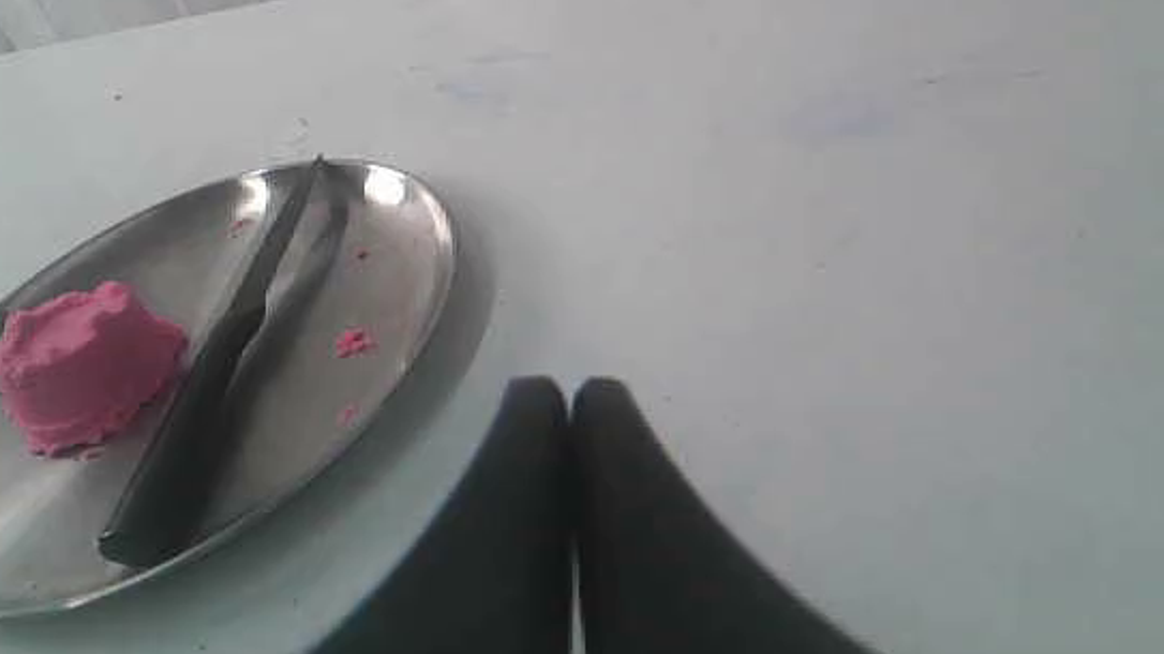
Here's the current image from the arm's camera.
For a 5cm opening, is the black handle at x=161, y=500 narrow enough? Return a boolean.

true

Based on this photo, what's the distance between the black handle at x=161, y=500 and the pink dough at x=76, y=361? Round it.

approx. 9cm

